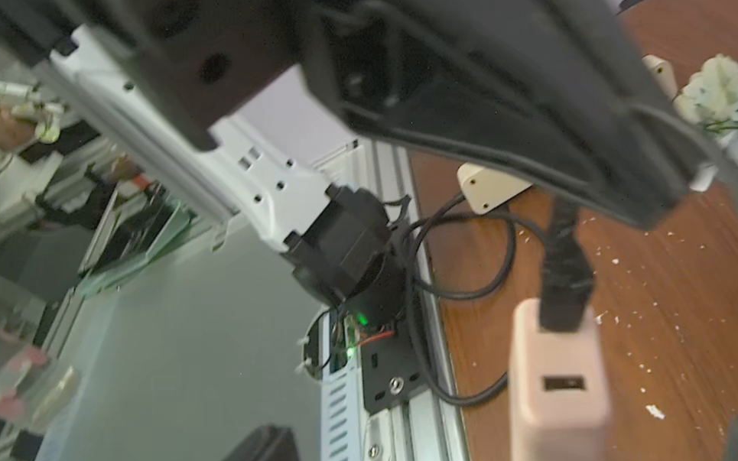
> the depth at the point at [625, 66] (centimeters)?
The camera is 8.0 centimeters from the point at [625, 66].
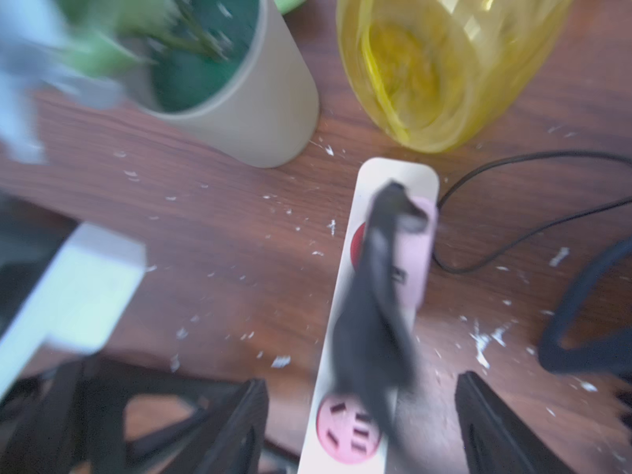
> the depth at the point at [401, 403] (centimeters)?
The camera is 16.2 centimeters from the point at [401, 403].
